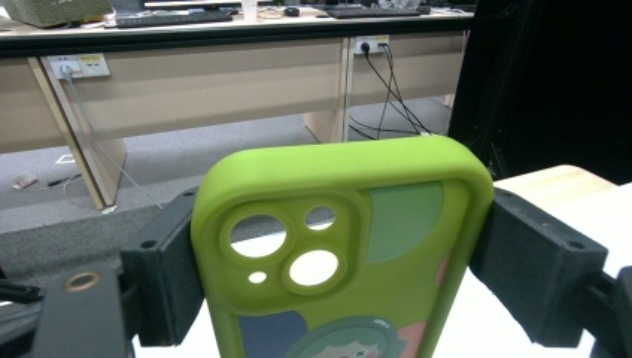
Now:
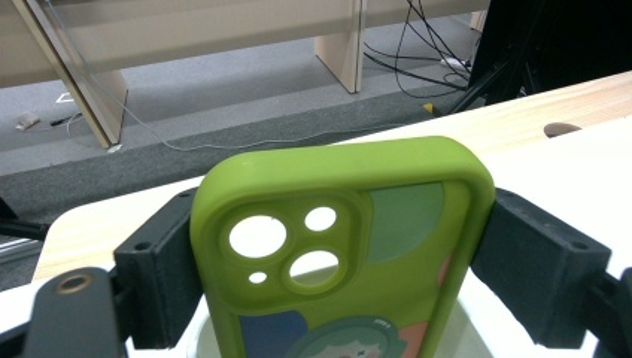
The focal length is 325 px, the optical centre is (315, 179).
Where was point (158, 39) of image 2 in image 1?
[163, 112]
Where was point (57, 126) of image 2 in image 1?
[54, 186]
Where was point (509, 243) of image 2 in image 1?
on the gripper
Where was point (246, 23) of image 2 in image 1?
[243, 100]
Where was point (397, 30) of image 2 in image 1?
[379, 108]
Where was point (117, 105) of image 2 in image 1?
[115, 168]
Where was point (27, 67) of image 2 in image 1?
[39, 135]
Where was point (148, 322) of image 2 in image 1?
on the gripper
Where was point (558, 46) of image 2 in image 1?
[516, 130]
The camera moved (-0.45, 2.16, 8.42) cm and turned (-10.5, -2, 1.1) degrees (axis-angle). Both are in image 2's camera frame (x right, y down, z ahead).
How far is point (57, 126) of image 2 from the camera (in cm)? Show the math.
In image 1: (54, 186)
Lens distortion: small
Without the rotation = (54, 186) rotated by (10.5, 2, -1.1) degrees = (69, 131)
Shift in x = 69 − 57 = 12 px
Pixels from centre = 69 − 315 = -246 px
Depth = (focal length × move right − pixels from centre × move ahead) / shift = (325 × (-0.45) − (-246) × 8.42) / 12 = (-146.25 − (-2071.32)) / 12 = 1925.07 / 12 = 160.4 cm
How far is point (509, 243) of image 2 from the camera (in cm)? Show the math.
In image 1: it moves with the camera, so can't triangulate
Depth ≈ 7.5 cm
